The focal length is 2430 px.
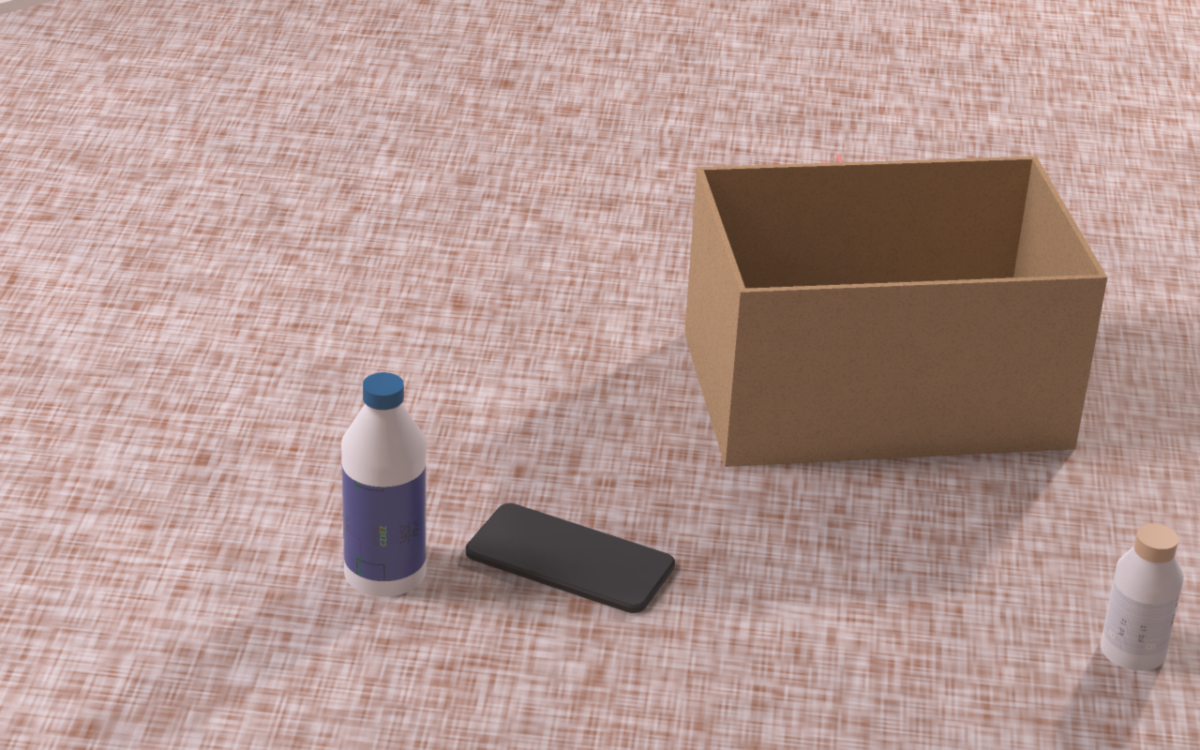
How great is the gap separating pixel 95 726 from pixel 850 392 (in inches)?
26.03

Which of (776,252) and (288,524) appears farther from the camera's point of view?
(776,252)

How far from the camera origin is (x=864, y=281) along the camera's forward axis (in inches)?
84.73

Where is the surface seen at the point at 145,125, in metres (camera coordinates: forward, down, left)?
(2.441, -0.251, 0.457)

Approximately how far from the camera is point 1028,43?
105.44 inches

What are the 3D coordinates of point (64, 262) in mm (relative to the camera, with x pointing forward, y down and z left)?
(2219, -102, 490)

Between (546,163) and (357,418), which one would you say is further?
(546,163)

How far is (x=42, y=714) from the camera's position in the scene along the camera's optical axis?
171.9 cm

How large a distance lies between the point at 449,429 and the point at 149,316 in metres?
0.316

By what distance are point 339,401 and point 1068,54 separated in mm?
1021

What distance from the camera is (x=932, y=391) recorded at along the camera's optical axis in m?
1.986

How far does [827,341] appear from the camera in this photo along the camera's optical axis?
1.943m

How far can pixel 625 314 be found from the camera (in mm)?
2186

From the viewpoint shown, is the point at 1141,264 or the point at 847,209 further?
the point at 1141,264

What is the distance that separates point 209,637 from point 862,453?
0.565 metres

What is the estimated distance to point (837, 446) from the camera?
200.4 centimetres

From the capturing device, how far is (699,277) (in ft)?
6.811
